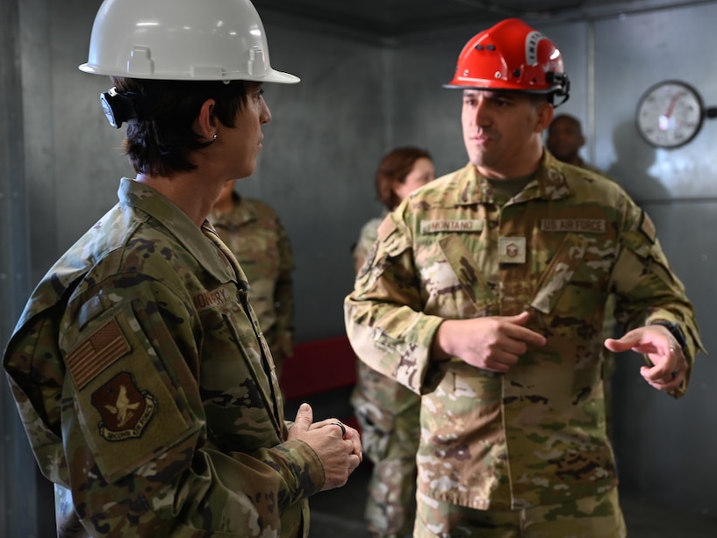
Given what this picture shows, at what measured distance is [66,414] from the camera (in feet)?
3.64

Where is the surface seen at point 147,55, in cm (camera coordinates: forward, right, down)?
(128, -34, -34)

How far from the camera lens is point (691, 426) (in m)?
4.45

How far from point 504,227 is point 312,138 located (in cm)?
333

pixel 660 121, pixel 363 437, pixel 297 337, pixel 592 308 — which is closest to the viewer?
pixel 592 308

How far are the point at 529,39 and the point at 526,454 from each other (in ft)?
3.60

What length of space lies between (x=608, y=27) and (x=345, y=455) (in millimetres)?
3983

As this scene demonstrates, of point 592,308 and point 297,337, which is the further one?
point 297,337

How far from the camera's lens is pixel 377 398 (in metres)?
3.64

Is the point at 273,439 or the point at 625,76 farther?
the point at 625,76

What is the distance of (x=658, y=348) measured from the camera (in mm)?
1823

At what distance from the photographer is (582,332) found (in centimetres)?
204

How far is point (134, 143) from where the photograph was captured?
131 centimetres

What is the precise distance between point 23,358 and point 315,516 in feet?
11.6

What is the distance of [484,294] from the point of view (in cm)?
207

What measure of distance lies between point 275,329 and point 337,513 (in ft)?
3.68

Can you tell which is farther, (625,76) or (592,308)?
(625,76)

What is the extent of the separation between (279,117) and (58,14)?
61.4 inches

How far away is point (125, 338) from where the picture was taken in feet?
3.58

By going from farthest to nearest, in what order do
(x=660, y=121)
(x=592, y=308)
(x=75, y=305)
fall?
1. (x=660, y=121)
2. (x=592, y=308)
3. (x=75, y=305)

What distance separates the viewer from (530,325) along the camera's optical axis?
6.69ft

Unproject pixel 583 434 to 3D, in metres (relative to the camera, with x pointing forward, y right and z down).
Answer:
(2.00, 0.57, 0.42)

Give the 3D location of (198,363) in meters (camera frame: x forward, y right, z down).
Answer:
(1.20, -0.24, 0.14)
